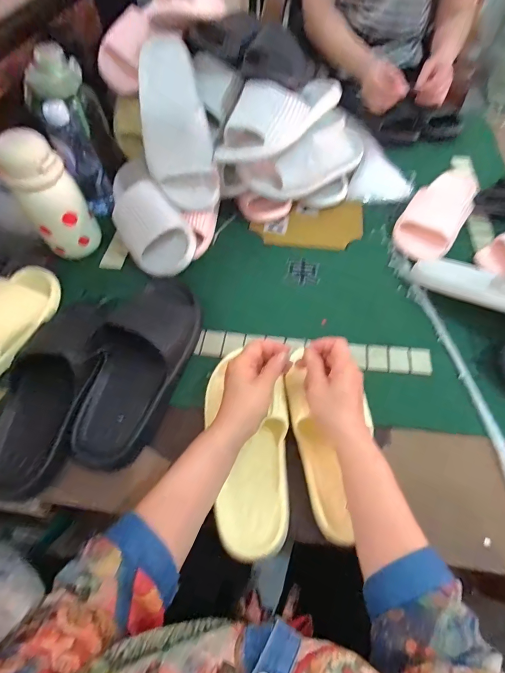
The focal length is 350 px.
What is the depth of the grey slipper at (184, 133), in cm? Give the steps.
Edges: (158, 34), (190, 212)
Physical span parallel to the image plane ≈ 28.5 cm
Span in the image = √((190 - 158)² + (212 - 34)²) = 181 px
Distance from the camera = focal length · physical span / span in the image = 350 · 28.5 / 181 = 55.1 cm
